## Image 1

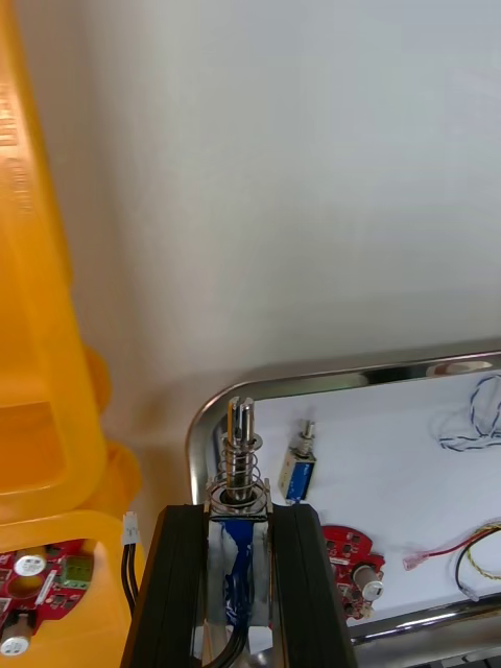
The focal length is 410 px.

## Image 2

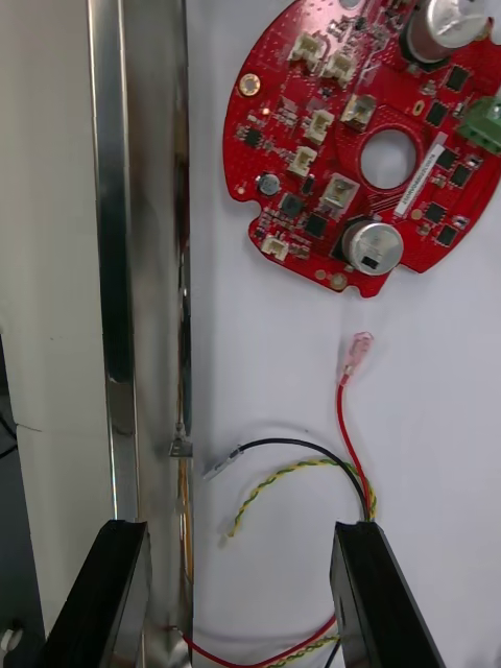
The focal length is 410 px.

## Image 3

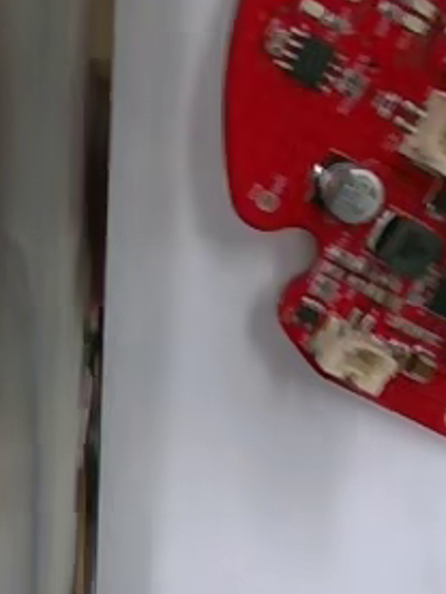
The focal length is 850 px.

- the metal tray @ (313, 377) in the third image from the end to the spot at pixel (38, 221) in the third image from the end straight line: 0.143 m
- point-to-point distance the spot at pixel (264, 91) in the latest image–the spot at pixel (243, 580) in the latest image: 0.072 m
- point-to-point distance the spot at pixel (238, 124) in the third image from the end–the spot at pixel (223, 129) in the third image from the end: 0.008 m
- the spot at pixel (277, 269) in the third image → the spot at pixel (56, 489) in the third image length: 0.043 m
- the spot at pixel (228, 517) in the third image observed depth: 0.124 m
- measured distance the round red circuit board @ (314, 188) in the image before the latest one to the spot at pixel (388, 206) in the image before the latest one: 0.025 m
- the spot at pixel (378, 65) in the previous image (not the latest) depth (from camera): 0.121 m
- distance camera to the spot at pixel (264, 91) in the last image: 0.098 m
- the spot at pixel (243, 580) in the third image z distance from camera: 0.126 m
